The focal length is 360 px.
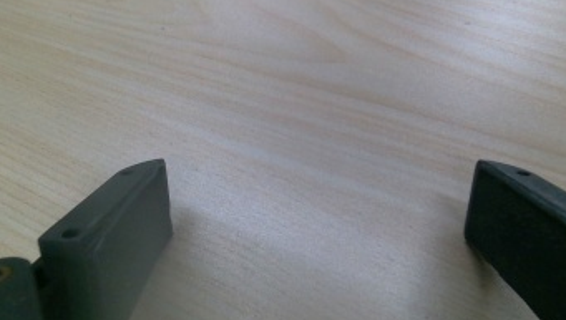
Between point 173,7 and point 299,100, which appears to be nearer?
point 299,100

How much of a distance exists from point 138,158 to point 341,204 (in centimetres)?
6.4

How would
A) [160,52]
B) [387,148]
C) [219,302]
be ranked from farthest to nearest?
[160,52], [387,148], [219,302]

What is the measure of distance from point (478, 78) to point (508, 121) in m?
0.019

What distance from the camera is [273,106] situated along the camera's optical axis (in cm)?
12.1

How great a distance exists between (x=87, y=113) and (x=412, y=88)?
0.111 meters

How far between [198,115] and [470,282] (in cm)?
9.4

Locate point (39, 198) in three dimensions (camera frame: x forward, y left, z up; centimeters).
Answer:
(10.7, 7.2, -1.1)

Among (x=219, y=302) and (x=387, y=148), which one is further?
(x=387, y=148)

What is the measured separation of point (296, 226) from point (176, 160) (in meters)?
0.042

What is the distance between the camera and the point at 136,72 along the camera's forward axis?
0.129m

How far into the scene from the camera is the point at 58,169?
11.1cm

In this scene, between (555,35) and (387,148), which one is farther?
(555,35)

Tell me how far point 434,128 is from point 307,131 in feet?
0.134

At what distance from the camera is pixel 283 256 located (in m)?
0.098

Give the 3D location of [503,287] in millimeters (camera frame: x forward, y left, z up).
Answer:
(93, -58, -33)

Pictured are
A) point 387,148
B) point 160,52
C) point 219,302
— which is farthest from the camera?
point 160,52

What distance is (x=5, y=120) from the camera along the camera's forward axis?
0.120m

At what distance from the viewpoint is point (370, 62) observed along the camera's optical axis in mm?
130

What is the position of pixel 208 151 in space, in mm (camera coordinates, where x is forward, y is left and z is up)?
(113, 23, 3)

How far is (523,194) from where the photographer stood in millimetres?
69

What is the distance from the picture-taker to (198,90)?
125 millimetres

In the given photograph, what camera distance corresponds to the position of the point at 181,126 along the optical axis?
118mm
